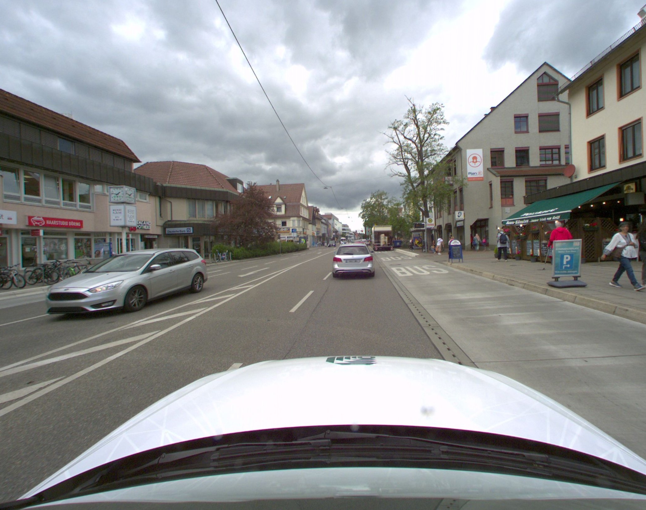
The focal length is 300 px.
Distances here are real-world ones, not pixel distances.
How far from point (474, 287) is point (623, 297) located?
3.38 meters

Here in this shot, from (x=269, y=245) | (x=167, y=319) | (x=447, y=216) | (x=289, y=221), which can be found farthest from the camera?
(x=289, y=221)

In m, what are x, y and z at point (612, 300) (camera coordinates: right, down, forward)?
(5.50, 0.85, 5.33)

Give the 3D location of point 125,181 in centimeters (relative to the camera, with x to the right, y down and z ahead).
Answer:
(-1760, -655, 2830)

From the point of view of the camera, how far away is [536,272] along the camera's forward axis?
964cm

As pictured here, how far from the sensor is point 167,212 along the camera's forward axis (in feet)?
113

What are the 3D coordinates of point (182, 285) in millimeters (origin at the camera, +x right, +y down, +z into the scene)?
(-4106, 876, 9317)

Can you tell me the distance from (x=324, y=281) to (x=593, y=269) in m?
9.28

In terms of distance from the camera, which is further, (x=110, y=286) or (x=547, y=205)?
(x=547, y=205)

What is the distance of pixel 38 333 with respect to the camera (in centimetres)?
595

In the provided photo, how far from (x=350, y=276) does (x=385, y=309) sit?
6.61m

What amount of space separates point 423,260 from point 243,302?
14261 mm

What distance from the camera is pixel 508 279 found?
8963 millimetres

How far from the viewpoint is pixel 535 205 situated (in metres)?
15.7

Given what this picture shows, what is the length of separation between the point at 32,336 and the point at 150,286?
250cm

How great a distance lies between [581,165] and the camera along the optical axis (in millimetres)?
15660

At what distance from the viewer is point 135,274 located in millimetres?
7941

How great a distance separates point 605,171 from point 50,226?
3253cm

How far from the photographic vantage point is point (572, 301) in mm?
6041

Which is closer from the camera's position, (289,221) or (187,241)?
(187,241)

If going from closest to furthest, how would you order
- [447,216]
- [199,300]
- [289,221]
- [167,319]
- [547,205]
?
1. [167,319]
2. [199,300]
3. [547,205]
4. [447,216]
5. [289,221]

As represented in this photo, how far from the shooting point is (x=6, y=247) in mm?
21235

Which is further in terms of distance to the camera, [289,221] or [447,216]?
[289,221]
